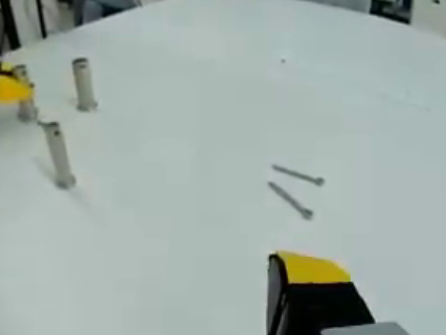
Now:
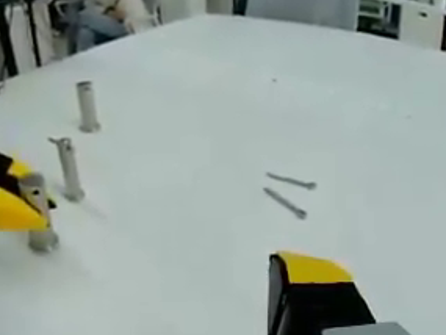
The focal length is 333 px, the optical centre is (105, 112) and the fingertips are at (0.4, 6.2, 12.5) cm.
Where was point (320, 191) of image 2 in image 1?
[327, 187]
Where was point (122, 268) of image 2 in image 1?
[114, 264]
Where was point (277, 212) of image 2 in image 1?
[282, 208]
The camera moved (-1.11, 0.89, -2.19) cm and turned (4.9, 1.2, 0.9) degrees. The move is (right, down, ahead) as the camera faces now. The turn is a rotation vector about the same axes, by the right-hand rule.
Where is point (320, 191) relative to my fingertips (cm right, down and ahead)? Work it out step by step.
Same point in image 1: (327, 187)
Lens distortion: too large to triangulate
Depth by eye ≈ 26.3 cm
Right of the camera ≈ 20.4 cm
Down from the camera ≈ 7.6 cm
From the fingertips = (right, down, depth) − fingertips = (20.4, 7.6, 26.3) − (0.4, 6.2, 12.5) = (20.0, 1.4, 13.8) cm
If I closed now, would that point be between the fingertips? no
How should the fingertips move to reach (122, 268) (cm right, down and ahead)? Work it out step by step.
Same point in image 1: (114, 264)
Lens distortion: large, but it has little effect on this depth
Without the rotation = (114, 264) rotated by (-4.9, -1.2, -0.9) degrees = (110, 300)
Shift in y = 300 − 268 = 32 px
Pixels from centre = 300 − 112 = 188 px
Depth = (focal length × move down − pixels from centre × move ahead) ÷ shift = (333 × 0.89 − 188 × (-2.19)) ÷ 32 = (296.37 − (-411.72)) ÷ 32 = 708.09 ÷ 32 = 22.1 cm
Right of the camera ≈ 1.2 cm
Down from the camera ≈ 11.3 cm
From the fingertips = (right, down, depth) − fingertips = (1.2, 11.3, 22.1) − (0.4, 6.2, 12.5) = (0.8, 5.1, 9.6) cm
If I closed now, would that point be between the fingertips? no
